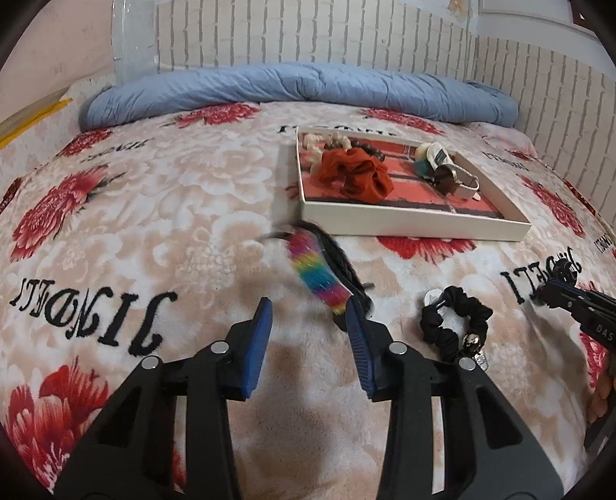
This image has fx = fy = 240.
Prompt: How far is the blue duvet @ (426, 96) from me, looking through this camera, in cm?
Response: The camera is 71.0cm from the blue duvet @ (426, 96).

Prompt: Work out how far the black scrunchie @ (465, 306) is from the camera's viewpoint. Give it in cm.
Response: That's 15.4cm.

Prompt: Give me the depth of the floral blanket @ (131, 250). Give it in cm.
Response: Approximately 18.4cm.

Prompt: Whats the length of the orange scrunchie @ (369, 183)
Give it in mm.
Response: Approximately 87mm.

